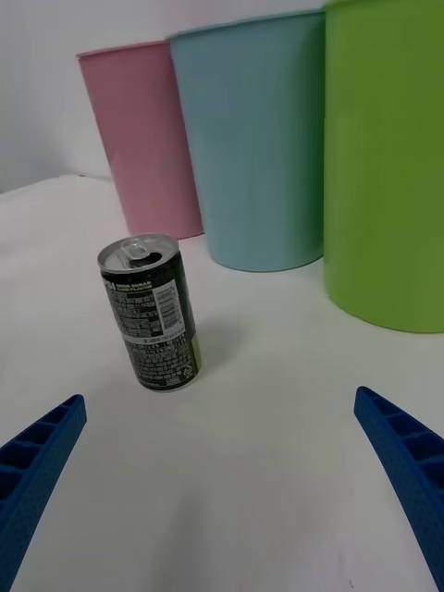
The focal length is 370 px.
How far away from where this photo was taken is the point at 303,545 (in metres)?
0.174

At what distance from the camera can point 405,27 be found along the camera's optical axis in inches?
7.34

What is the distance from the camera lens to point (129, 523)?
19.3 centimetres

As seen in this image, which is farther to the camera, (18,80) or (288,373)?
(18,80)

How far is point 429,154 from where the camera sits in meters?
0.215

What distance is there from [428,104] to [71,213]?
585mm

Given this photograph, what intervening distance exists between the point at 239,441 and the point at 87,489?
3.69 inches

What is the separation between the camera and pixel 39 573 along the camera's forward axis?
7.01 inches

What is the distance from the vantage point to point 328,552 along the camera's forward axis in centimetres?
17.0

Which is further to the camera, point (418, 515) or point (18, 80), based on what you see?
point (18, 80)

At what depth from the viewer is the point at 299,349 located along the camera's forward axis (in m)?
0.288

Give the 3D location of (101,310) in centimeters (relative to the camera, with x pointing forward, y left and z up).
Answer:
(37.0, 11.9, -1.2)

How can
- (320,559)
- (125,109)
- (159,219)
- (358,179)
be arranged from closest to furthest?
(320,559) < (358,179) < (125,109) < (159,219)

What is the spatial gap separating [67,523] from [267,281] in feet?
0.868

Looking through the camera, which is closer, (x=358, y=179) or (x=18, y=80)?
(x=358, y=179)

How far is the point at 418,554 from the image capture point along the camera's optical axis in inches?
6.51

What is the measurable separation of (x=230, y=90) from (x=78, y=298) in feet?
0.841

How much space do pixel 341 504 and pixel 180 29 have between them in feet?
1.884

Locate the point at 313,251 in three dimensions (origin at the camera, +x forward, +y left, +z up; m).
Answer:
(0.391, -0.102, 0.051)

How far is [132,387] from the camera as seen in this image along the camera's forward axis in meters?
0.276

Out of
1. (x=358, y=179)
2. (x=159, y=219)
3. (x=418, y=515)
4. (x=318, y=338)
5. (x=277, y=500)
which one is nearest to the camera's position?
(x=418, y=515)

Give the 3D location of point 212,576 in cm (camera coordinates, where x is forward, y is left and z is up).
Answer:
(16.8, 0.3, -13.0)

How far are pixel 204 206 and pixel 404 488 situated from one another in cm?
33.2
